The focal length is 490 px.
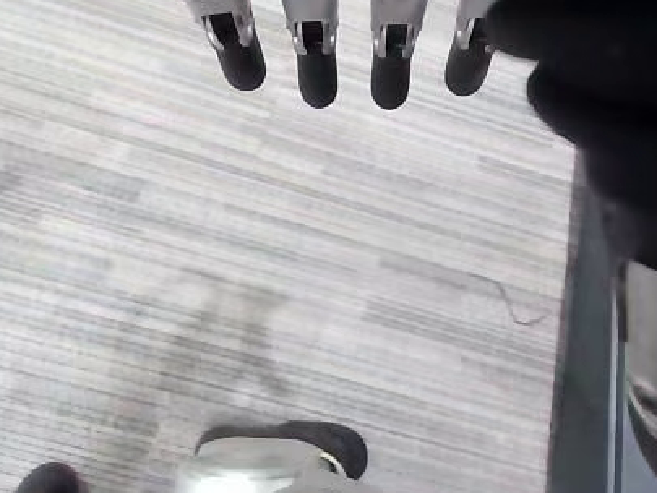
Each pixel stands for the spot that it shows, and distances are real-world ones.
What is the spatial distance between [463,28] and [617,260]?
9.1cm

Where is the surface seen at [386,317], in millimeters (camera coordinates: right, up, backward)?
(76, -90, -632)

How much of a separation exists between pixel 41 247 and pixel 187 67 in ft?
0.997

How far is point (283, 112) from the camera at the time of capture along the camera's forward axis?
0.700 m

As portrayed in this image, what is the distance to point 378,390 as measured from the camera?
609 millimetres

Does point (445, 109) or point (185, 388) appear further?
point (445, 109)

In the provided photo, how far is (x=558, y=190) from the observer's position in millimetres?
700

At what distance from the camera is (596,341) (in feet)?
1.846

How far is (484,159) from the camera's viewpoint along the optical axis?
705 millimetres

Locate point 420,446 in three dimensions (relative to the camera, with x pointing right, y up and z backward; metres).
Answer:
(0.112, -0.237, -0.596)

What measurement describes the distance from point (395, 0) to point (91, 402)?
1.914ft

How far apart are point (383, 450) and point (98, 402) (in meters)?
0.326

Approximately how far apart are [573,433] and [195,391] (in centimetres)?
44.5

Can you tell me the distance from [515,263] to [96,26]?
0.678 m

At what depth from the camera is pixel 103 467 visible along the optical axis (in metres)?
0.568

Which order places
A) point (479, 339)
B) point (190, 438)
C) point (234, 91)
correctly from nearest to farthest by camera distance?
point (190, 438) → point (479, 339) → point (234, 91)

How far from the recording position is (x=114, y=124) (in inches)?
26.53

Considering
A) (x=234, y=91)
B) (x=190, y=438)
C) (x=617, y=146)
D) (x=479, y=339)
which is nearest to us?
(x=617, y=146)

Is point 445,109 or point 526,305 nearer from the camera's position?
point 526,305

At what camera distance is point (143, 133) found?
67.4 cm

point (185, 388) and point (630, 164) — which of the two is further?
point (185, 388)

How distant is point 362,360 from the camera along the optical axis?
61.7 cm

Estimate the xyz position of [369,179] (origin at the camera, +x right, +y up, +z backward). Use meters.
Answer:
(0.058, 0.095, -0.681)
